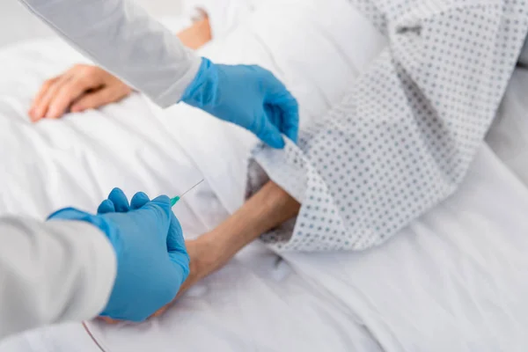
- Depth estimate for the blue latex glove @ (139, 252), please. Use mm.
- 795 millimetres
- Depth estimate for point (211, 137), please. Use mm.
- 1139 millimetres
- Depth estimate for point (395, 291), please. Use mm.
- 1018 millimetres
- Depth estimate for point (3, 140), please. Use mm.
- 1113 millimetres
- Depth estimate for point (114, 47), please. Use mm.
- 970 millimetres
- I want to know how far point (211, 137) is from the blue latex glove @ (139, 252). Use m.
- 0.371 metres
